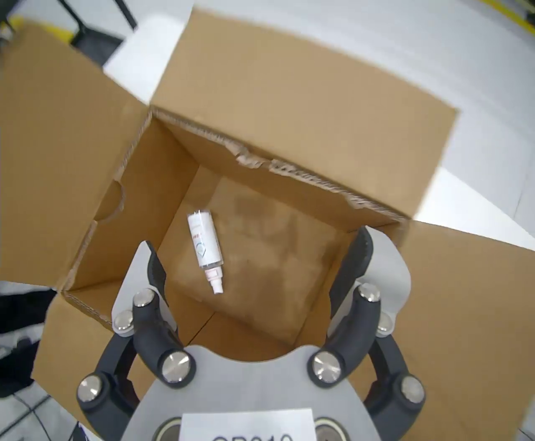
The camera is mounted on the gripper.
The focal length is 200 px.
Identify the one closer to the camera: the open cardboard box or the spray bottle.
1: the spray bottle
2: the open cardboard box
2
Confirm or deny: the spray bottle is wider than 7 cm.
1: Yes
2: No
2
Next, the distance between the spray bottle at (205, 244) and the open cardboard box at (292, 105).
1: 6.4 cm
2: 22.9 cm
3: 12.1 cm
2
What would the spray bottle measure tip to tip?
1: 50.2 cm
2: 26.3 cm
3: 13.7 cm
3
